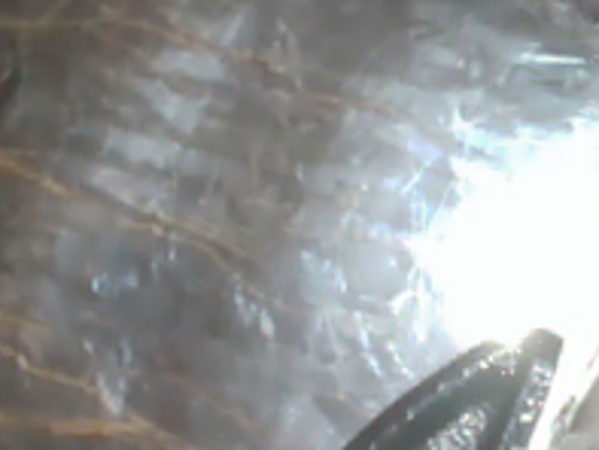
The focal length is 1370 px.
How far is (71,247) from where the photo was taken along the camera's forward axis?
301 mm

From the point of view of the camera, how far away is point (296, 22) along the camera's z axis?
0.303 m

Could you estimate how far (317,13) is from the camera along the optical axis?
0.994ft

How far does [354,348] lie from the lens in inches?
11.45

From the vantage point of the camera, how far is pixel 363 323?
291 millimetres

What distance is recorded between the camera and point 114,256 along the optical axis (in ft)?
0.983

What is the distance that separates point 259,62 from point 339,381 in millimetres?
70

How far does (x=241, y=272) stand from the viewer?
0.296 metres

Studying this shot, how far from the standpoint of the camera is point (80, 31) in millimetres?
308

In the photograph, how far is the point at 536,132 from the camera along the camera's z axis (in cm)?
29.3

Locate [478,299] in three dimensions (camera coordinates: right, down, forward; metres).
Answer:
(0.037, 0.016, 0.289)

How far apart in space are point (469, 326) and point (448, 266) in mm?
14

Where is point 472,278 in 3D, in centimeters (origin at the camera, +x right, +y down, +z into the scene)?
(3.6, 1.1, 29.0)

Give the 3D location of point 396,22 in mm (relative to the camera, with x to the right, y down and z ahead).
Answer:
(21, -44, 300)

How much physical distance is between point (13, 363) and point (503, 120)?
11.1 centimetres
